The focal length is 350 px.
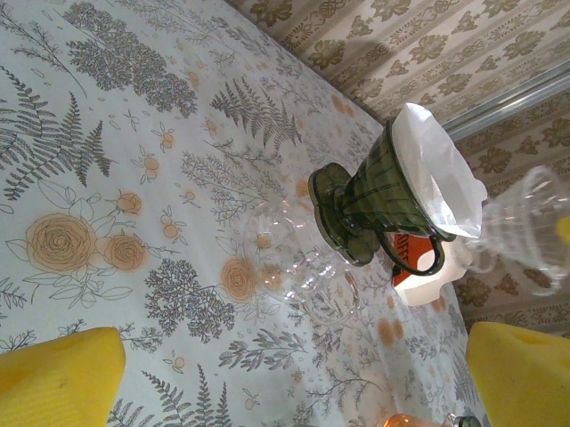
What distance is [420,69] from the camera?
2.300ft

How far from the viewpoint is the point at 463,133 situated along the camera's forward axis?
870 millimetres

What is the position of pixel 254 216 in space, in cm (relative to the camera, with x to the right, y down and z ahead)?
(-3.6, 0.3, 36.8)

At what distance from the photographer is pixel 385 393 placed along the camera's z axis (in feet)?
1.403

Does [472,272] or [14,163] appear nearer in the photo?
[14,163]

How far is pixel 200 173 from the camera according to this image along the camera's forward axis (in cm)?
33.4

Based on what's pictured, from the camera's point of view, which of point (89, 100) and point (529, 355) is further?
point (89, 100)

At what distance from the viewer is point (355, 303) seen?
0.451 metres

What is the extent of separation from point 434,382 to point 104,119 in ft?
1.848

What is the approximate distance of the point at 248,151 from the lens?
0.399 metres

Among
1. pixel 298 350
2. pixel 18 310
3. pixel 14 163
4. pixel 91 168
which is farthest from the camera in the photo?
pixel 298 350

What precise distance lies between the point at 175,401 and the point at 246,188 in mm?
210

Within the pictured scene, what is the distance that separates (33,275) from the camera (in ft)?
0.677

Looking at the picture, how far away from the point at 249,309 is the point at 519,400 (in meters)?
0.264

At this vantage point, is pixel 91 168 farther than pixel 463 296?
No

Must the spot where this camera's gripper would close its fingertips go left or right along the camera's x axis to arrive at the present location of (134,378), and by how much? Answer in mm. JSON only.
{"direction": "left", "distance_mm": 103}

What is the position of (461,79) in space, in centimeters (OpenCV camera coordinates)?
(37.6, -29.1, 74.4)

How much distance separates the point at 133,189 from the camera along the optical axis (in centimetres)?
27.5

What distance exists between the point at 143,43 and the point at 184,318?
0.266 m

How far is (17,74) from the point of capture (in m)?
0.241

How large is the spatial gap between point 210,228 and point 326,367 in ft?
0.635

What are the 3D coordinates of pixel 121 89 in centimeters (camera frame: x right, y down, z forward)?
(-14.5, -10.9, 30.1)

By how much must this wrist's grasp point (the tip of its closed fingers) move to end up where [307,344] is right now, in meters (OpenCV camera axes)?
(0.018, 0.101, 0.264)

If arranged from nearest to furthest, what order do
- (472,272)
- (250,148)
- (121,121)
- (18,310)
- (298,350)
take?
(18,310)
(121,121)
(298,350)
(250,148)
(472,272)

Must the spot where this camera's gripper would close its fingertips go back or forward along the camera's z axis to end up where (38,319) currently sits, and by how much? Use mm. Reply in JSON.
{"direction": "forward", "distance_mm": 107}

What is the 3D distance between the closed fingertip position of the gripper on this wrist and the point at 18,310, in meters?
0.187

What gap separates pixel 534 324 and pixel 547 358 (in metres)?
0.798
